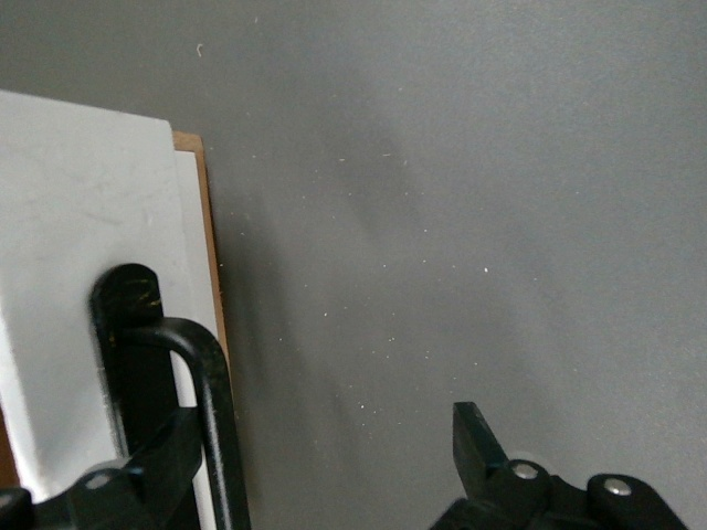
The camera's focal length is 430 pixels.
(1) Give me the depth of the surface at [389, 80].
[a] 53 centimeters [b] 109 centimeters [c] 26 centimeters
Solution: [c] 26 centimeters
(2) Find the distance between the surface at [222, 186] and the camera.
[a] 31 centimeters [b] 12 centimeters [c] 19 centimeters
Solution: [a] 31 centimeters
(3) Not the pixel distance, the real one: how far is the surface at [389, 80] from the surface at [230, 403]?
[a] 10 centimeters [b] 47 centimeters [c] 21 centimeters [d] 4 centimeters
Solution: [c] 21 centimeters
(4) Tell me how far into the scene the surface at [19, 35] sits, measured from the camera.
[a] 7 centimeters [b] 33 centimeters [c] 15 centimeters
Solution: [b] 33 centimeters
(5) Next, the distance between the surface at [548, 451] and the surface at [19, 35].
[a] 23 centimeters [b] 49 centimeters
Solution: [b] 49 centimeters
(6) What's the distance to the surface at [289, 243] from the camera position?
[a] 19 centimeters [b] 30 centimeters
Solution: [b] 30 centimeters
(7) depth from camera for the surface at [230, 403]
[a] 13 centimeters [b] 4 centimeters [c] 7 centimeters
Solution: [a] 13 centimeters
